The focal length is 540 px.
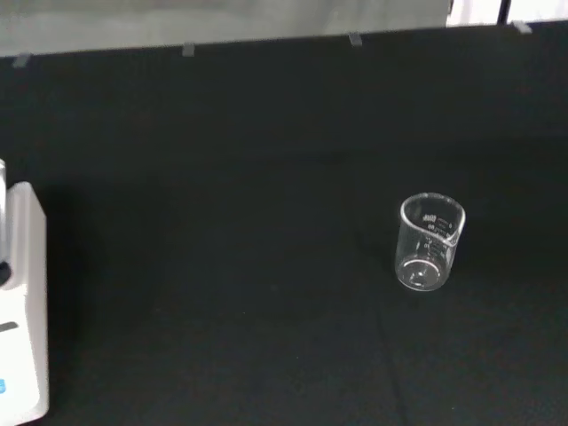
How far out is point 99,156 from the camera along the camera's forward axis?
2.177 ft

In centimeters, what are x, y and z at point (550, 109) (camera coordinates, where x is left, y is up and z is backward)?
(-34.5, 13.6, -71.5)

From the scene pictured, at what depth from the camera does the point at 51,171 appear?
2.111 feet

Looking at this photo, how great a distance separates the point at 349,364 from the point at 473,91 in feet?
1.550

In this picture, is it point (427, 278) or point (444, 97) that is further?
point (444, 97)

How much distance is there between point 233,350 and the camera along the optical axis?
0.457 metres

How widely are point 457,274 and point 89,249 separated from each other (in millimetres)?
360

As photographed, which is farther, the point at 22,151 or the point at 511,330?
the point at 22,151

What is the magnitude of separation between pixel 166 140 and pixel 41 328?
0.307 meters

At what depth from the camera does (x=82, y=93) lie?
30.51 inches

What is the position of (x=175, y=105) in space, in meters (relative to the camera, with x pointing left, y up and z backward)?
(0.153, 0.150, -0.747)

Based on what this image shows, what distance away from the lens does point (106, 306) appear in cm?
49.4

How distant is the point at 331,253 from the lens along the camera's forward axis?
53.5 centimetres

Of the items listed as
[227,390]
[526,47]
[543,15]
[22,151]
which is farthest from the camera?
[543,15]

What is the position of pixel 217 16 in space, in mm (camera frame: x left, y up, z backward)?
(119, 342, -943)

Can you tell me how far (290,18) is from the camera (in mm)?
965

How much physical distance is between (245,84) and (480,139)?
1.090 ft

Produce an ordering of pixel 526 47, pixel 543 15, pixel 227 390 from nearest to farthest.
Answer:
1. pixel 227 390
2. pixel 526 47
3. pixel 543 15

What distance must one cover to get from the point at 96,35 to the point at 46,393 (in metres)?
0.694

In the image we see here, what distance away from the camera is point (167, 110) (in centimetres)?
73.9

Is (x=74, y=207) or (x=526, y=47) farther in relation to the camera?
(x=526, y=47)

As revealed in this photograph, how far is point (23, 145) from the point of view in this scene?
685 mm

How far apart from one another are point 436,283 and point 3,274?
365 millimetres
